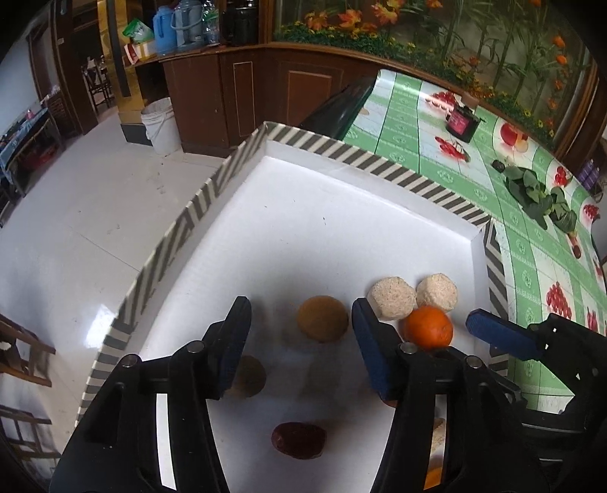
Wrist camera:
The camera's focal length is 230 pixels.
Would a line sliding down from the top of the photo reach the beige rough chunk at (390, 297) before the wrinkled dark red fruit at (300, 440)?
Yes
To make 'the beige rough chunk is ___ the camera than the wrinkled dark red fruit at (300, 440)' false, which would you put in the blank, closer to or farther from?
Closer to
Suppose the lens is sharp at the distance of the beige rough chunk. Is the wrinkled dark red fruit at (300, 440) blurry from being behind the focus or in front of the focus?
In front of the focus
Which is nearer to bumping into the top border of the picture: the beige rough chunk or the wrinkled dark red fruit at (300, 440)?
The beige rough chunk
